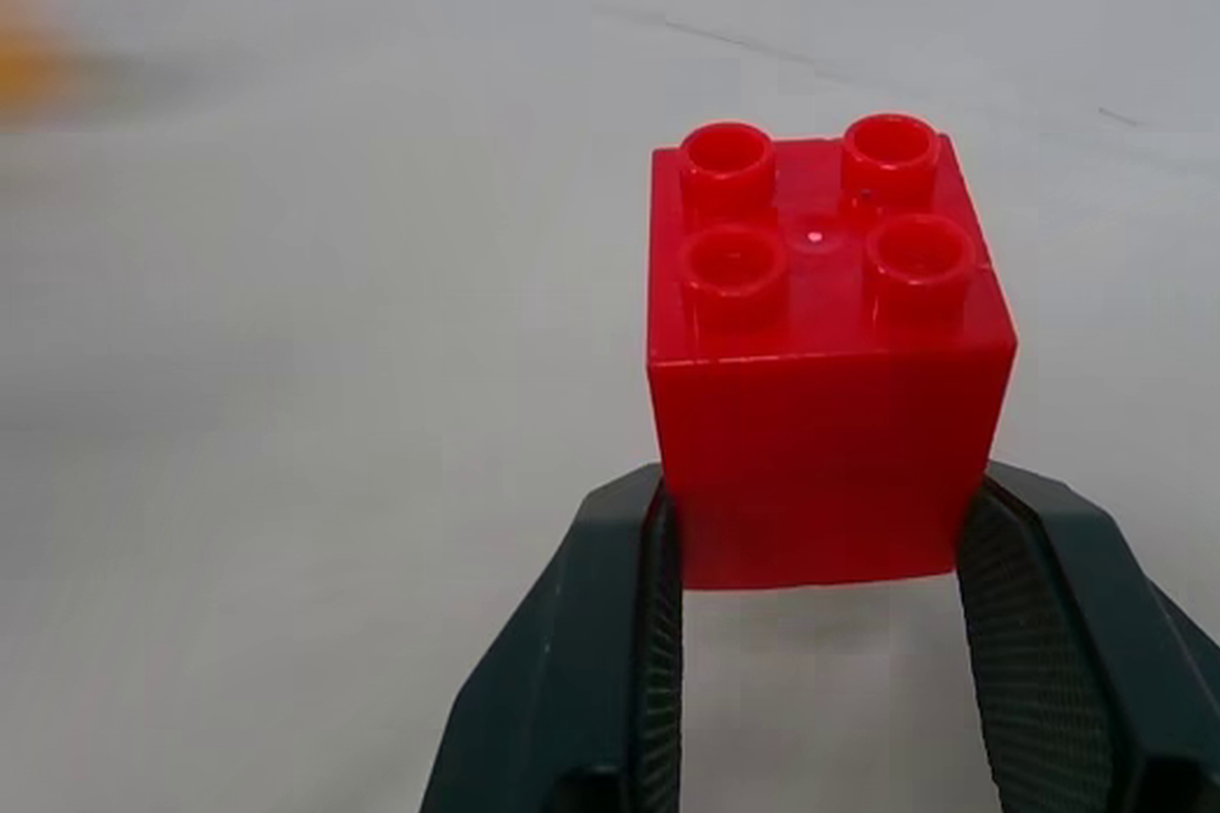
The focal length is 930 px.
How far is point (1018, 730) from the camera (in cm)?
7.5
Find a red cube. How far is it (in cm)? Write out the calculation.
Location: (820, 359)
Endpoints: (647, 362), (1017, 341)
Apparent size = sqrt((1017 - 647)^2 + (362 - 341)^2) = 371 px
Actual size ≈ 3.0 cm
Distance = focal length * actual size / apparent size = 930 * 3.0 / 371 = 7.5 cm
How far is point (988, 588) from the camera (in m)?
0.084
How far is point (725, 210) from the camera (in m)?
0.086
